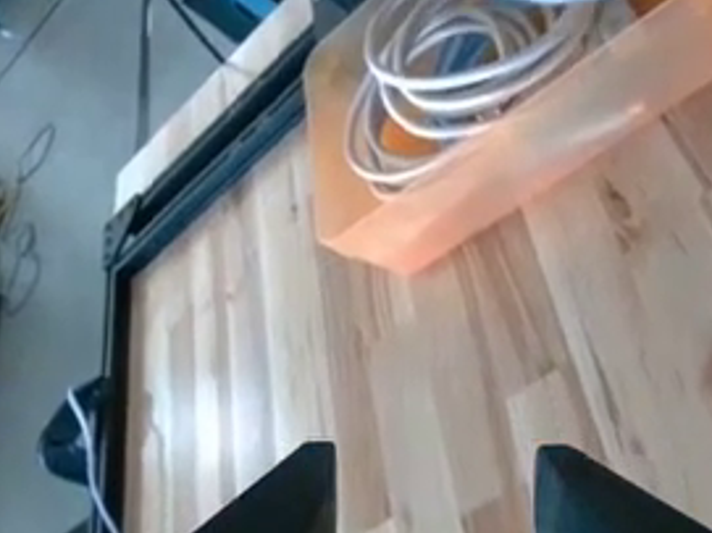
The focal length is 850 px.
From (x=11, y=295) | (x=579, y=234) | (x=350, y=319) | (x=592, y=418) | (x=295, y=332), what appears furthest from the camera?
(x=11, y=295)

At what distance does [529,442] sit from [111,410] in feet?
1.402

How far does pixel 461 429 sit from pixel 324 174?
0.196 meters

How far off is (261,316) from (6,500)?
2.775m

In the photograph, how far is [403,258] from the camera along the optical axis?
1.756 ft

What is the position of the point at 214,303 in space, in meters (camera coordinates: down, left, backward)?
(0.032, 0.119, -0.720)

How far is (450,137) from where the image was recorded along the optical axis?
1.546 feet

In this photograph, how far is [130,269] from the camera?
0.847 m

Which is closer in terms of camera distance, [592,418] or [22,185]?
[592,418]

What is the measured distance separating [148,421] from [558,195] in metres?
0.408

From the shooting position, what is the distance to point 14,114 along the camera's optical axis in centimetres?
498.5

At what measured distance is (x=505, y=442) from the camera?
438mm

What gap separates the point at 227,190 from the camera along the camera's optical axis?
0.789m

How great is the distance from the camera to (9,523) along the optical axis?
2.941 meters

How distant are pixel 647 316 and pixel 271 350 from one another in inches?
11.81

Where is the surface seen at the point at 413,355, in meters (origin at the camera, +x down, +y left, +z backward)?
(0.055, -0.035, -0.516)

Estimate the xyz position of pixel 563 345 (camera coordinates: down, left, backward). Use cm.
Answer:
(4.1, -10.8, -43.9)

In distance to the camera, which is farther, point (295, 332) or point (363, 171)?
point (295, 332)

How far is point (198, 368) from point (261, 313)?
8.0cm

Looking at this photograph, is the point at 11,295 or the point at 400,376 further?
the point at 11,295

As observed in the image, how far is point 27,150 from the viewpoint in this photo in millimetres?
4555

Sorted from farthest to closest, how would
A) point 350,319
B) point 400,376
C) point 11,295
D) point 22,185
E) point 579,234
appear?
point 22,185
point 11,295
point 350,319
point 400,376
point 579,234

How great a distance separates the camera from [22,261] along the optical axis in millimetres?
3906
